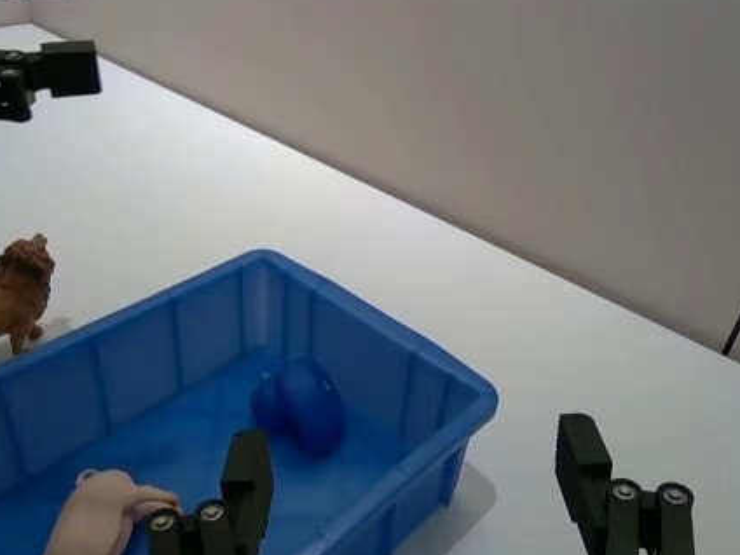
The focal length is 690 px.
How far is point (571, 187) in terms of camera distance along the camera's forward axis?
1.753 feet

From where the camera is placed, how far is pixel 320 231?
22.97 inches

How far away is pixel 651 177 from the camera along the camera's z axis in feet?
1.602

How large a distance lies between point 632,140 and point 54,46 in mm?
386

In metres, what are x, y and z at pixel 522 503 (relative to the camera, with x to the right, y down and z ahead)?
(0.083, 0.122, 0.369)

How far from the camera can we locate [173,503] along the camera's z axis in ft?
1.093

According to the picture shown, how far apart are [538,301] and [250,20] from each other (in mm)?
412

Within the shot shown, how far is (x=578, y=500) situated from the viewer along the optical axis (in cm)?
15.6

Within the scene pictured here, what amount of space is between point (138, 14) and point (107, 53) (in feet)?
0.334

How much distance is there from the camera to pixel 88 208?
0.584 metres

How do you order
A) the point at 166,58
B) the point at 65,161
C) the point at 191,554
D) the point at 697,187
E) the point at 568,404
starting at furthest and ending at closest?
1. the point at 166,58
2. the point at 65,161
3. the point at 697,187
4. the point at 568,404
5. the point at 191,554

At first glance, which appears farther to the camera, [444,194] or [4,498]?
[444,194]

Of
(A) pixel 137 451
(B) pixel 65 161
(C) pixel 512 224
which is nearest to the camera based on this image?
(A) pixel 137 451

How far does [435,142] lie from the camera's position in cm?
60.5

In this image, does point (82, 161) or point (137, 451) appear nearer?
point (137, 451)

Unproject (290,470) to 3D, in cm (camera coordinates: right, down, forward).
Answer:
(-4.2, 10.3, 37.1)

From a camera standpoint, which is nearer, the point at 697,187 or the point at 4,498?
the point at 4,498

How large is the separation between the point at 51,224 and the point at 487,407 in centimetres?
40.4

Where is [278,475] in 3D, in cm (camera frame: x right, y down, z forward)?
(-4.8, 10.5, 36.9)

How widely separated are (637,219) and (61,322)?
0.416 metres

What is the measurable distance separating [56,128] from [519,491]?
578 mm

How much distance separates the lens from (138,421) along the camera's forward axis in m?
0.387

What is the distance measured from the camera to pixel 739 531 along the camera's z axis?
0.365m
